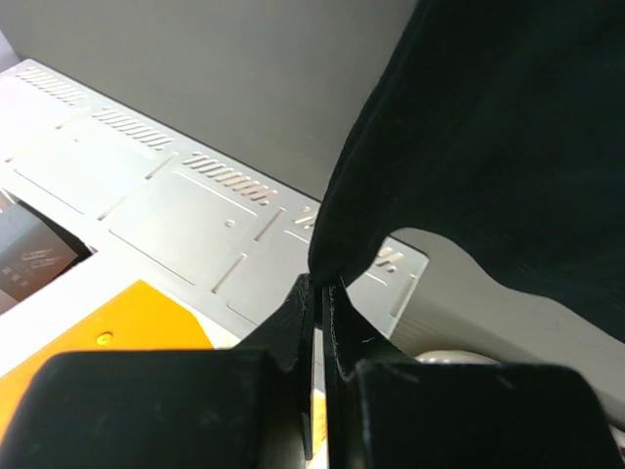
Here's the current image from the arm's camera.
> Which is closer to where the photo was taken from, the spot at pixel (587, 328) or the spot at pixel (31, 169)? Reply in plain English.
It looks like the spot at pixel (587, 328) is nearer.
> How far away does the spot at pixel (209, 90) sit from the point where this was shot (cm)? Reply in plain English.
20.0 cm, roughly.
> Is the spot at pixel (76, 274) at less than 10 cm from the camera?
no
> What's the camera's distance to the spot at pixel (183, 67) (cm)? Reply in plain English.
Roughly 19.9 cm from the viewpoint.
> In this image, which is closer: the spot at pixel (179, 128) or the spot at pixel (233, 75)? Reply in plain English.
The spot at pixel (233, 75) is closest.
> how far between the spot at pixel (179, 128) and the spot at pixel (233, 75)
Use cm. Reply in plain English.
Estimated: 8.0 cm.
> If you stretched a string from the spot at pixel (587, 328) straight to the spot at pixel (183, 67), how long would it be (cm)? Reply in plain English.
Around 23.9 cm.
